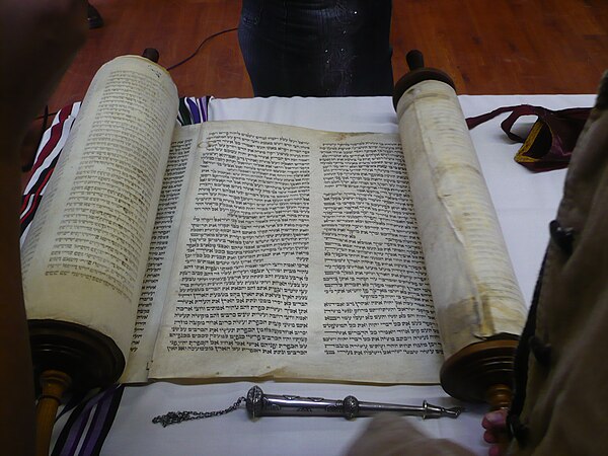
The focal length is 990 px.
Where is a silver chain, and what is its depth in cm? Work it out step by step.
Position in the image: (194, 414)
Endpoints: (152, 422), (246, 399)
Size in the image = √((246 − 152)² + (422 − 399)²) = 97 px
Actual size ≈ 9.3 cm
Distance from the camera = focal length × actual size / size in the image = 990 × 9.3 / 97 = 94.9 cm
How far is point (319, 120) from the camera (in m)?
1.35
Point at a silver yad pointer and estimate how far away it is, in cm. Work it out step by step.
Position in the image: (310, 407)
Endpoints: (152, 420), (459, 407)
Size in the image = √((459 − 152)² + (420 − 407)²) = 307 px
Actual size ≈ 29.6 cm
Distance from the camera = focal length × actual size / size in the image = 990 × 29.6 / 307 = 95.5 cm
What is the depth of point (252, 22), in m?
1.47
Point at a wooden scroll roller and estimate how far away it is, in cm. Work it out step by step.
Position in the image: (460, 239)
Endpoints: (418, 51), (497, 406)
Size in the image = √((497 − 418)² + (406 − 51)²) = 364 px
Actual size ≈ 38.0 cm
Distance from the camera = focal length × actual size / size in the image = 990 × 38.0 / 364 = 103.4 cm
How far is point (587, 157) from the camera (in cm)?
69.8
